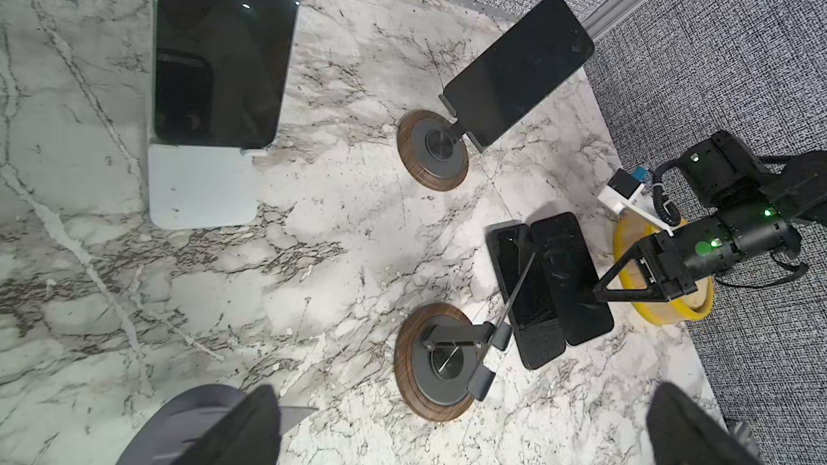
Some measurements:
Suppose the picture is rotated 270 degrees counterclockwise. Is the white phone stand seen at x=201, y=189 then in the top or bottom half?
top
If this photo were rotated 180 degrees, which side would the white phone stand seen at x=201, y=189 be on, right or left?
right
